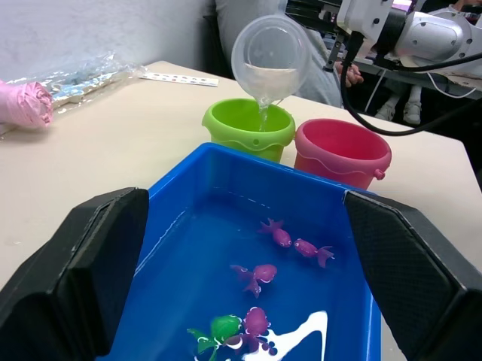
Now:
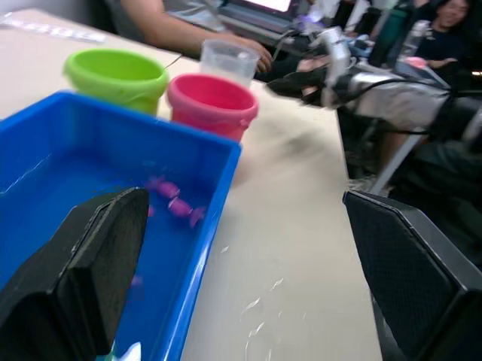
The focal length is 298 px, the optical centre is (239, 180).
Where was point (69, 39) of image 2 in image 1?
[191, 84]
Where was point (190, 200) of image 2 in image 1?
[313, 243]
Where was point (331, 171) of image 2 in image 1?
[463, 215]
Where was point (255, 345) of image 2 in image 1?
out of view
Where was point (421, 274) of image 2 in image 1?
on the gripper
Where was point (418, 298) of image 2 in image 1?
on the gripper
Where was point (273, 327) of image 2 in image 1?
out of view
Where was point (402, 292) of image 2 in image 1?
on the gripper
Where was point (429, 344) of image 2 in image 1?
on the gripper
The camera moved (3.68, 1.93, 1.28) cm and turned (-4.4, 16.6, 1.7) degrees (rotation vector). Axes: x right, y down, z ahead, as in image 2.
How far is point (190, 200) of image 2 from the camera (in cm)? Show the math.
Match in image 1: (313, 243)
Lens distortion: small
Without the rotation = (313, 243) rotated by (4.4, -16.6, -1.7) degrees = (226, 217)
Disparity in x = 226 − 190 = 36 px
Pixels from centre = 226 − 239 = -13 px
Depth = (focal length × move right − pixels from centre × move ahead) ÷ disparity = (298 × 3.68 − (-13) × 1.28) ÷ 36 = (1096.64 − (-16.64)) ÷ 36 = 1113.28 ÷ 36 = 30.9 cm
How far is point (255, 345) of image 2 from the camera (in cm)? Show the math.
Match in image 1: out of view, so can't triangulate
Estimated depth ≈ 22.1 cm
